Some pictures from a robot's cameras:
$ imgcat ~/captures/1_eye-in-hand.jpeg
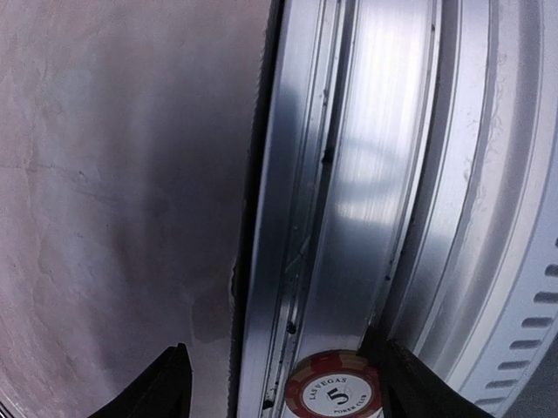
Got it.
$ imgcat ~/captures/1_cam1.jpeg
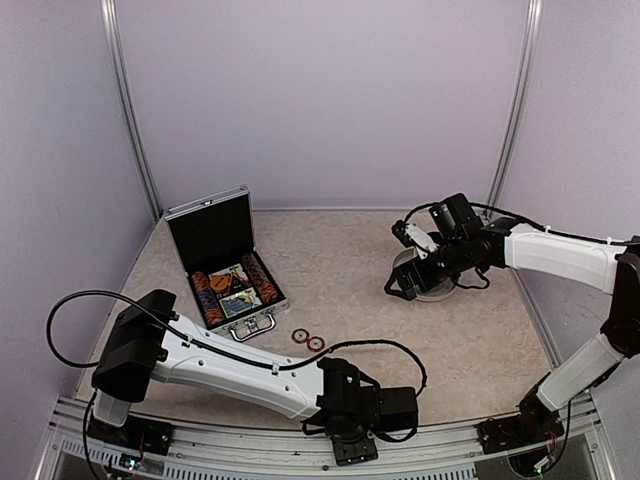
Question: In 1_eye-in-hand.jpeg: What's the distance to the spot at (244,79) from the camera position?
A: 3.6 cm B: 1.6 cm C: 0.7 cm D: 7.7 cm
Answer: D

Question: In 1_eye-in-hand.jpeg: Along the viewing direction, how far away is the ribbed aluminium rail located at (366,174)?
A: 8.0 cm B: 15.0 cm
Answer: A

